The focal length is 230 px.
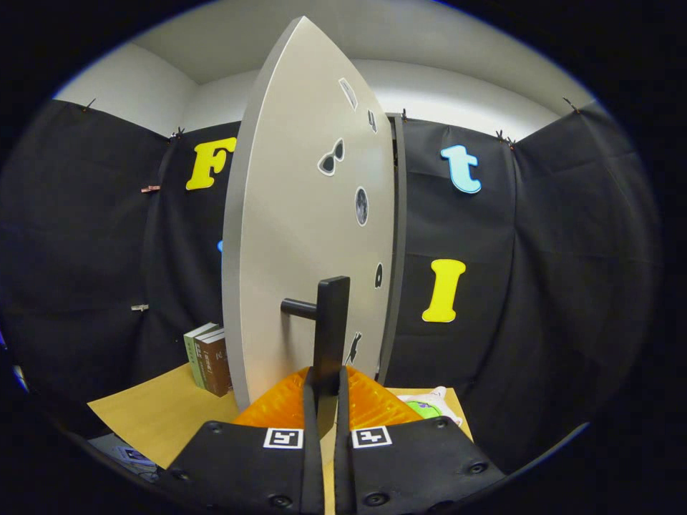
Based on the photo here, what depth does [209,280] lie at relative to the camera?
479 millimetres

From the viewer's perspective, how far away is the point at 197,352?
0.279 meters

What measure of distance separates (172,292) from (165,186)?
0.335 m

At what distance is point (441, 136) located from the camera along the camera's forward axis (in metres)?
0.395

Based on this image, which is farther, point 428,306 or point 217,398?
point 428,306

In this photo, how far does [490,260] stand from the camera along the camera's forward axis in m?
0.402

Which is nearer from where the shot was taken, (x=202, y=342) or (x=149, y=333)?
(x=202, y=342)

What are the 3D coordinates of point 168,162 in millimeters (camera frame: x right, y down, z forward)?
(-487, -322, 474)

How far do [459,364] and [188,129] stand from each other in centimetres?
101.1

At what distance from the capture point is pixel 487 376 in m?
0.387

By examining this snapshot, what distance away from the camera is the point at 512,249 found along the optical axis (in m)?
0.393

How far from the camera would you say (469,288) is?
16.20 inches

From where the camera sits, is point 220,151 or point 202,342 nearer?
point 202,342

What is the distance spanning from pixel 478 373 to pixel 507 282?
0.791 feet

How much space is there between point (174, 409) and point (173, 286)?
368mm

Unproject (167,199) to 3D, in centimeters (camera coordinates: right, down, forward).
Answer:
(-46.1, -18.6, 47.7)

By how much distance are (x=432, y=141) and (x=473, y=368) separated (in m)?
0.560

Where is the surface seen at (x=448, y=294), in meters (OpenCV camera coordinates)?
(0.204, 0.079, 0.419)

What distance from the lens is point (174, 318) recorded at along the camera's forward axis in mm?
474

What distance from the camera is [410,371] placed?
434 mm

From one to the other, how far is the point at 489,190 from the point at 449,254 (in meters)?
0.182
